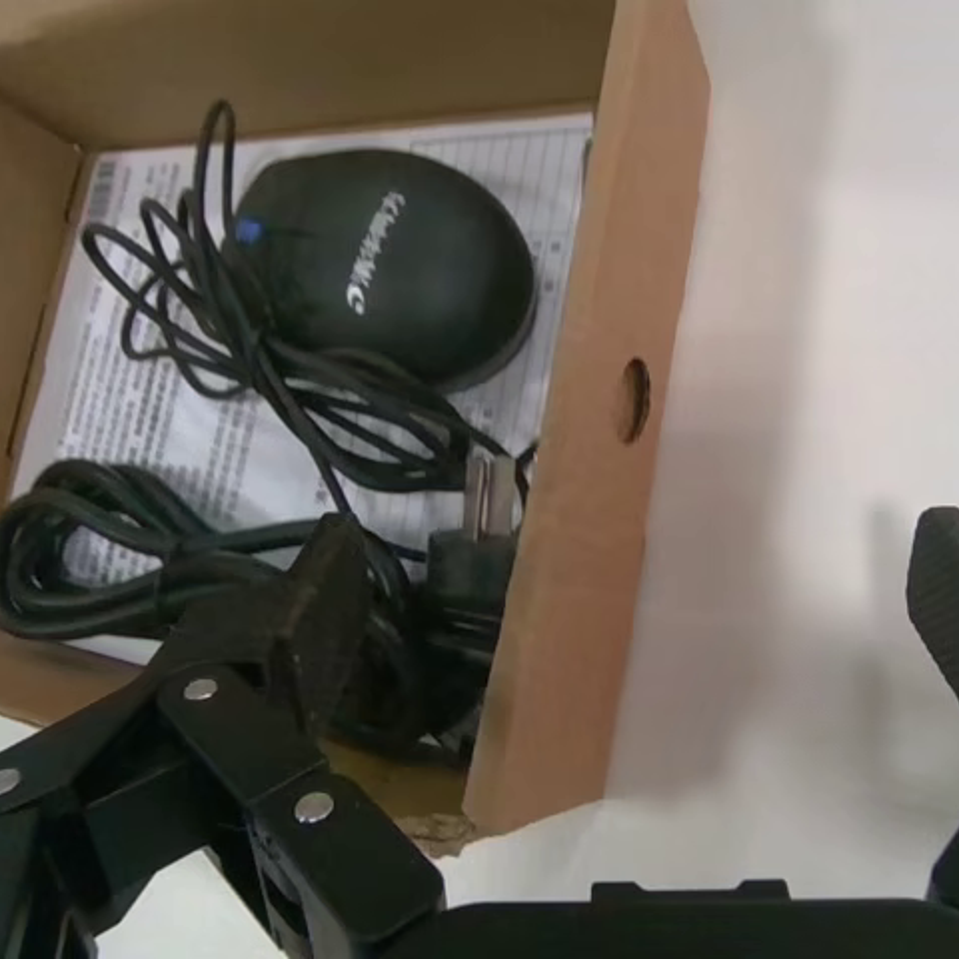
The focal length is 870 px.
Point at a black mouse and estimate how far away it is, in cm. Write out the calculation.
Location: (382, 244)
Edges: (359, 348), (417, 157)
Apparent size = √((417 − 359)² + (348 − 157)²) = 200 px
True size ≈ 4.7 cm
Distance = focal length × true size ÷ apparent size = 870 × 4.7 ÷ 200 = 20.4 cm
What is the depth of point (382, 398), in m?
0.197
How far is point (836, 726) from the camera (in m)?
0.176
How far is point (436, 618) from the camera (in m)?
0.177
